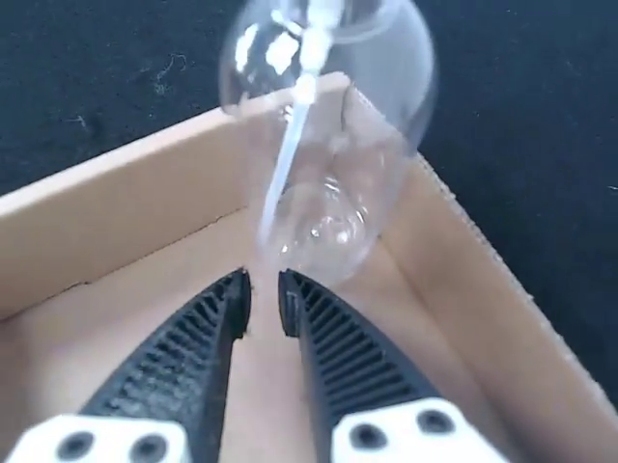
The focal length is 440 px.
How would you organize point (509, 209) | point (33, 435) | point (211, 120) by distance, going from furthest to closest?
point (509, 209)
point (211, 120)
point (33, 435)

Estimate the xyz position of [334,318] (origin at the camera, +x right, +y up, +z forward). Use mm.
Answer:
(7, -23, 108)

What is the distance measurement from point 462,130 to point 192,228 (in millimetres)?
131

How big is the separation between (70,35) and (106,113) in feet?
0.18

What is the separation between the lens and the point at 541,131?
0.20m

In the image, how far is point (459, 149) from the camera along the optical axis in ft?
0.66

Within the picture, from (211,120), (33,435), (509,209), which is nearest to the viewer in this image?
(33,435)

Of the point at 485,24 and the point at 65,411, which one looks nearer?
the point at 65,411

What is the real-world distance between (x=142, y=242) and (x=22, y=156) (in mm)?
78

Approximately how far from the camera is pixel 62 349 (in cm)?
16.8

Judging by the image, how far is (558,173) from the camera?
194 mm

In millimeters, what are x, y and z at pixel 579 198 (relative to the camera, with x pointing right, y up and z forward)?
(119, 12, 189)

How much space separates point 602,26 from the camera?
0.23m

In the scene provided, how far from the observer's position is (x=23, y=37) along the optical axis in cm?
22.8

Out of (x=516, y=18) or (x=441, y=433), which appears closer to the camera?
(x=441, y=433)

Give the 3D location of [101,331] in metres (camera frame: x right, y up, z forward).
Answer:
(-0.079, -0.041, 0.171)

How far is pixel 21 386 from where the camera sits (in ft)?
0.54

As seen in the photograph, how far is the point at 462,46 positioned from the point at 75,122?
0.635 feet

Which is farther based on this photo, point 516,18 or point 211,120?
point 516,18

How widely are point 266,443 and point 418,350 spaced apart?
0.221 feet

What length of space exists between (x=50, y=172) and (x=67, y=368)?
0.09 m

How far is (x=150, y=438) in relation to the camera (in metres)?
0.07

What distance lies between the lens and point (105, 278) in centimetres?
17.9
